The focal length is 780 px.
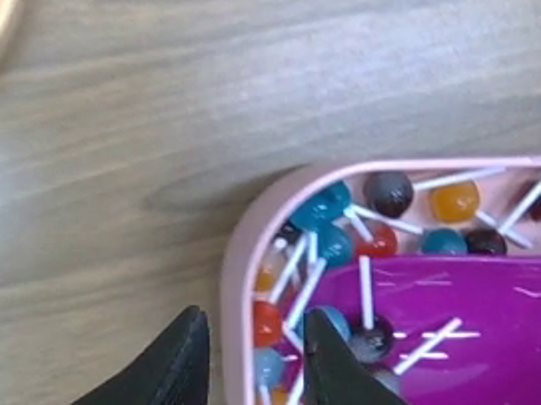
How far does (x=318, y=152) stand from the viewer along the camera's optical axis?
244 mm

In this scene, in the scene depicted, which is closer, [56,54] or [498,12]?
[56,54]

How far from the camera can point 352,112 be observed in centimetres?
24.6

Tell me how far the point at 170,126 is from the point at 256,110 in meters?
0.026

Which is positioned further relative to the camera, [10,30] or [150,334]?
[150,334]

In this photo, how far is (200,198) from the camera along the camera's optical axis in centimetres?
23.5

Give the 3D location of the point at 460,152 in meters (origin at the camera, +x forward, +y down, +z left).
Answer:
(0.256, -0.016, -0.062)

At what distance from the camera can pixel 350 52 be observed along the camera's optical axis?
0.244 metres

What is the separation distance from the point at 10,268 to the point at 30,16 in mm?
71

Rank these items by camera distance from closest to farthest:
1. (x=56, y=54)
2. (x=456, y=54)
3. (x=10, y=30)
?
(x=10, y=30), (x=56, y=54), (x=456, y=54)

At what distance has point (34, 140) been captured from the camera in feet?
0.727

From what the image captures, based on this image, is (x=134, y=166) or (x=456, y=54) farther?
(x=456, y=54)

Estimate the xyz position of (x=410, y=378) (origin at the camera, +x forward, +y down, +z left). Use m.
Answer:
(0.240, 0.054, -0.043)

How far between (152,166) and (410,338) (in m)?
0.094

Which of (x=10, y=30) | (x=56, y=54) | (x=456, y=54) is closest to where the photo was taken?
(x=10, y=30)

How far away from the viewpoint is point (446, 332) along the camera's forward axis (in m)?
0.238

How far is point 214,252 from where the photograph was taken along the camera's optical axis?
0.237 meters

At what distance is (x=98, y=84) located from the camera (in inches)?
8.86

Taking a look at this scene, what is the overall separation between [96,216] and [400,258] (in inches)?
3.55

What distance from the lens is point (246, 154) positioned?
23.8 centimetres

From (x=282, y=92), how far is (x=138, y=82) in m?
0.043

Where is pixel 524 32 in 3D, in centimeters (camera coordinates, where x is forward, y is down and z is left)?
(25.9, -5.6, -8.4)

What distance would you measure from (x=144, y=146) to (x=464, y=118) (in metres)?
0.104
